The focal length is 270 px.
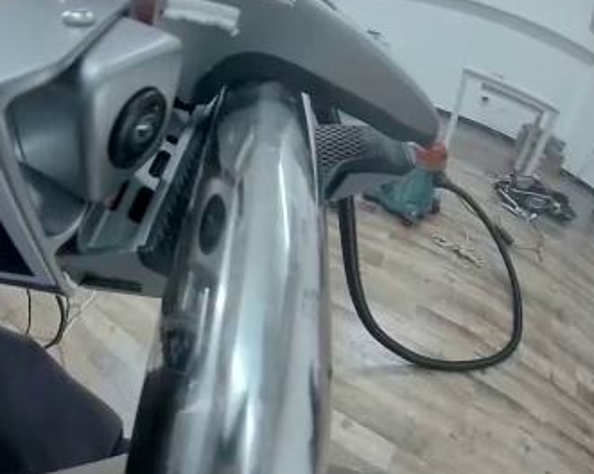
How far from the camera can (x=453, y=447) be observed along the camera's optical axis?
0.704 metres

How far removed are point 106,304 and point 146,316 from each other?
21.6 centimetres

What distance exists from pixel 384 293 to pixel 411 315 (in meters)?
0.143

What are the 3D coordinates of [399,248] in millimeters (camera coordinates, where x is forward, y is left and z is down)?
(1408, -508, 44)

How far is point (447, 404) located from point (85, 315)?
1.453 meters

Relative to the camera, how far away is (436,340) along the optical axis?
3.381 feet

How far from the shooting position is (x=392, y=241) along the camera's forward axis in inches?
56.88

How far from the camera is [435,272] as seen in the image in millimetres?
1312

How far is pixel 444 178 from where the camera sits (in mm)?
1454

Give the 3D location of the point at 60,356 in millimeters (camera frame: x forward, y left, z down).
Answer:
(712, 897, 413)

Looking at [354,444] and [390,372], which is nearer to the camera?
[354,444]

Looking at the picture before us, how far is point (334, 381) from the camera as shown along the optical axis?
0.828 m

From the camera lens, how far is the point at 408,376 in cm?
88.7

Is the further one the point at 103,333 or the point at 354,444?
the point at 103,333

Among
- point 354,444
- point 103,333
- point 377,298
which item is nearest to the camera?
point 354,444

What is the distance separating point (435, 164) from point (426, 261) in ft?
1.538

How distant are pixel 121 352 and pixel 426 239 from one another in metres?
1.543

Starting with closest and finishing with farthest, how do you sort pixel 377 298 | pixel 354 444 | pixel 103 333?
1. pixel 354 444
2. pixel 103 333
3. pixel 377 298

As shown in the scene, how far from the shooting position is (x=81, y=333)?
80.8 cm

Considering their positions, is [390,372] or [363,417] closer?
[363,417]

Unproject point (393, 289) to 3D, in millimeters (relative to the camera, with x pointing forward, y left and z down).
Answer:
(1202, -426, 213)

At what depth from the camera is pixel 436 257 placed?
1.393m

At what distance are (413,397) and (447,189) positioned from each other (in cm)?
107.7
